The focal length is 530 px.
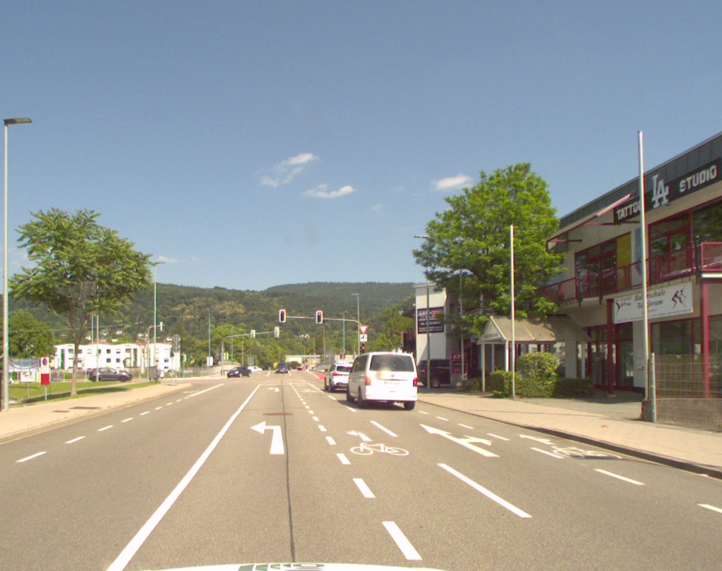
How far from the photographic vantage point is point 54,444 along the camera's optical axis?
9.39 meters

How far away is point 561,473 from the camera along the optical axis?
7824 mm

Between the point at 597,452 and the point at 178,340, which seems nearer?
the point at 597,452

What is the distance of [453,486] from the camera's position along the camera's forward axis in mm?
6675

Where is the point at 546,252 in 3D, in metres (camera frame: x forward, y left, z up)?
(25.71, -7.86, 1.26)

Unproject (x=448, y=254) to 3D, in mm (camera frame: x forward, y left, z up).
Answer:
(27644, -3998, 1330)

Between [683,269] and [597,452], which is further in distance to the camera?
[683,269]

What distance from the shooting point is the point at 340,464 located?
305 inches

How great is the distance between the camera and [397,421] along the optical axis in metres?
13.9

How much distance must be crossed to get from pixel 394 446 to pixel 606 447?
416 centimetres

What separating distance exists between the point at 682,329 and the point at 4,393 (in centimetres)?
3252

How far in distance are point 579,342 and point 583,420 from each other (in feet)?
50.2

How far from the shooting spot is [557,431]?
12.6 metres

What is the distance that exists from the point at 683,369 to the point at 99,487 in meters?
12.9

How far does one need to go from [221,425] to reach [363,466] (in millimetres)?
5616

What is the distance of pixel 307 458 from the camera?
318 inches

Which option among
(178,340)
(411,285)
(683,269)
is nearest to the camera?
(683,269)

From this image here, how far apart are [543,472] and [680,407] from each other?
8.34 m

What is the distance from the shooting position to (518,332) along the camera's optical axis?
2481 cm

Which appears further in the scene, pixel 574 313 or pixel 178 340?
pixel 178 340

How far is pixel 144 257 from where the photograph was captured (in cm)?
2433

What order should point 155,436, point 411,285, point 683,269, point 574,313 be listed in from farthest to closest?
point 411,285, point 574,313, point 683,269, point 155,436

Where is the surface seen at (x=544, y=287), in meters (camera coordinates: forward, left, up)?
(27.48, -8.44, -0.26)
